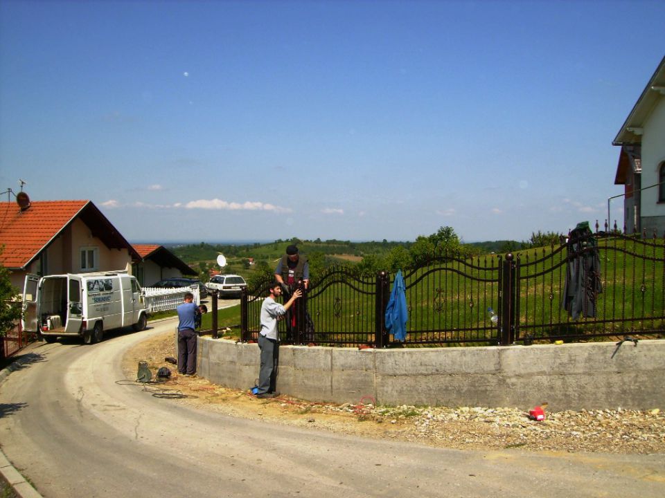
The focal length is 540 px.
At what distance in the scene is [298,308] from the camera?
980cm

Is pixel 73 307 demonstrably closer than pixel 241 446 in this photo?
No

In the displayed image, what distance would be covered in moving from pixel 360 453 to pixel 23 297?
15.4 m

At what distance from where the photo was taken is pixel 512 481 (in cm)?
564

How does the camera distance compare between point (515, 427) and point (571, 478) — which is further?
point (515, 427)

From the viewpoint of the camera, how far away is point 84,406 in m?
9.66

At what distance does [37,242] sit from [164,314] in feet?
26.4

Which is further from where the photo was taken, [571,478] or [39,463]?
[39,463]

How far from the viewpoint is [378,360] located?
342 inches

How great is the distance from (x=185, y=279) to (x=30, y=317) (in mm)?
19971

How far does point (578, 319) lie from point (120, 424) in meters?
7.70

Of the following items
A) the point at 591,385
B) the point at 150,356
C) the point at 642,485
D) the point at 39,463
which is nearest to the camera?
the point at 642,485

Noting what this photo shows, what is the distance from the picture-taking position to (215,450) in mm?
6949

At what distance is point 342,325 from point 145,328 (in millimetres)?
14644

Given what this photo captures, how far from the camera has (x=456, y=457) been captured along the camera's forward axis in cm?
639

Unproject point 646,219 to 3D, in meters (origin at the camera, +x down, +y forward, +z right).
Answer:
(-1.03, 18.81, 11.01)

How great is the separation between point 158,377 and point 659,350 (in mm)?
9653

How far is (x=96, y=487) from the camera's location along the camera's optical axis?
19.1ft

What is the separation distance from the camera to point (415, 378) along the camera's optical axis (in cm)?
847

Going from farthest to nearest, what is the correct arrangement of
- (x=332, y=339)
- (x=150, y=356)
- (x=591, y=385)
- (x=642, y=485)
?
(x=150, y=356), (x=332, y=339), (x=591, y=385), (x=642, y=485)

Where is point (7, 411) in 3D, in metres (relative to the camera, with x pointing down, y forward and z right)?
(2.84, 9.35, -5.67)

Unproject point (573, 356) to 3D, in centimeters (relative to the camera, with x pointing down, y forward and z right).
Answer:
(160, 800, 359)

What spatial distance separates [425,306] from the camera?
43.0ft
